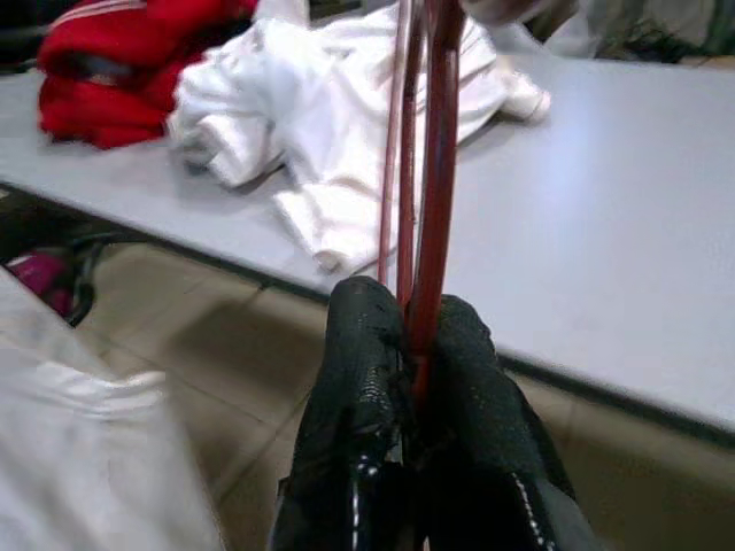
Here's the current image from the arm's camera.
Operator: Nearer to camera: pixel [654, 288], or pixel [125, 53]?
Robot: Pixel [654, 288]
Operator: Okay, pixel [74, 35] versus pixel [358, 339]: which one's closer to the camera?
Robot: Pixel [358, 339]
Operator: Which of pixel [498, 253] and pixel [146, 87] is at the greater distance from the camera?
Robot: Pixel [146, 87]
